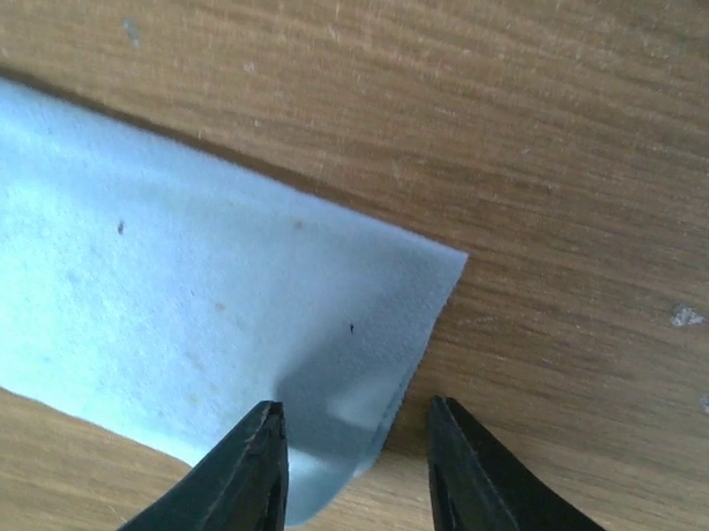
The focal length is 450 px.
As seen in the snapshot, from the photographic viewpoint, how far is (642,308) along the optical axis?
8.3 cm

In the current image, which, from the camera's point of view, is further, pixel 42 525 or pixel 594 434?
pixel 42 525

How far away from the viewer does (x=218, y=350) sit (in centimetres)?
9.6

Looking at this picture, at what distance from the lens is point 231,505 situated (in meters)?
0.060

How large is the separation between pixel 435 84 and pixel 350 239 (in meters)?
0.031

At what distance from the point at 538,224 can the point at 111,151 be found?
0.082m

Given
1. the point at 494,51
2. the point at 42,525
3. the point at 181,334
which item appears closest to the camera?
the point at 494,51

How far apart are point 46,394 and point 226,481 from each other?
0.227 feet

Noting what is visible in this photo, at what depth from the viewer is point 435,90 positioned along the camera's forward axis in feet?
0.253

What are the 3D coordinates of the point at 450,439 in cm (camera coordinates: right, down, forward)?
(1.7, 3.0, 7.8)

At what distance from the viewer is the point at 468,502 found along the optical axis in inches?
2.67

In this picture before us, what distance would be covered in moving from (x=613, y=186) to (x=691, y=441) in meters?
0.055

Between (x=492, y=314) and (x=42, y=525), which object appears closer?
(x=492, y=314)

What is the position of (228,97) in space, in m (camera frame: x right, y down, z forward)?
(-0.023, -0.030, 0.082)

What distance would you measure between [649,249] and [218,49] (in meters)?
0.085

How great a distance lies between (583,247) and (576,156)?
0.65 inches

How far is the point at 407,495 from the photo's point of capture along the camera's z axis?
3.99 inches

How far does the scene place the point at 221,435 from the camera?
0.102 m

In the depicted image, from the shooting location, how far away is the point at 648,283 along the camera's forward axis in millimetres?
82

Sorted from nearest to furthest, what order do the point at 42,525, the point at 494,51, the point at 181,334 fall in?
the point at 494,51
the point at 181,334
the point at 42,525

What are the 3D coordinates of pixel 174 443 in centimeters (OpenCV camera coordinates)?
(-4.2, 4.2, 10.4)

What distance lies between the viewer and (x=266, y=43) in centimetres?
7.8
